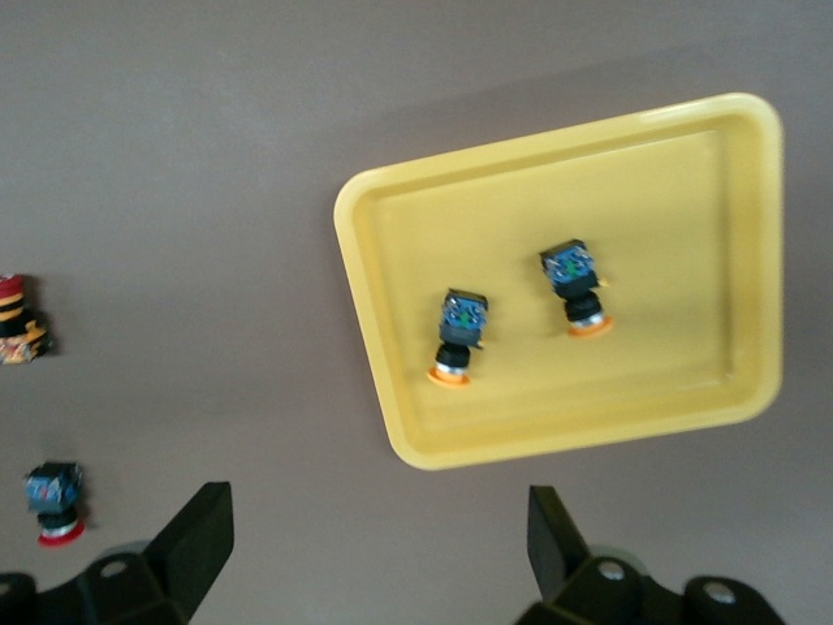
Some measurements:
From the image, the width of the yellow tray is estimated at 13 in.
